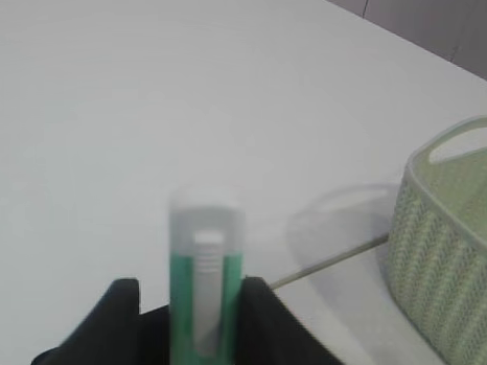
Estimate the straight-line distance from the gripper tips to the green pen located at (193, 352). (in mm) roughly 9 mm
